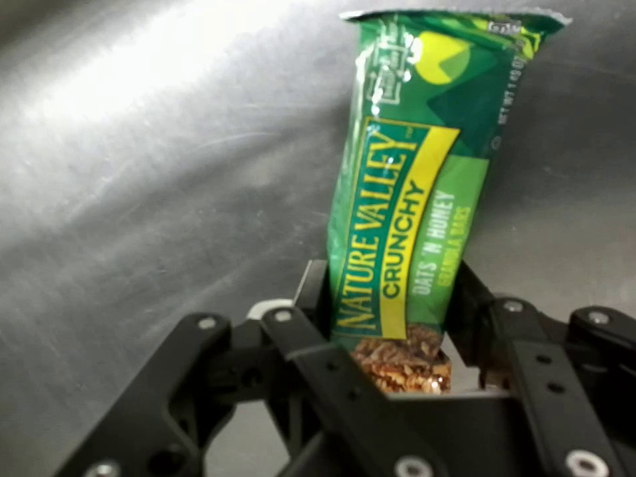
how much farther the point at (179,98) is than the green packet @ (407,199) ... 3.5 cm
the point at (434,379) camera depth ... 14.5 cm
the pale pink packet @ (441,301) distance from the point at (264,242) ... not visible
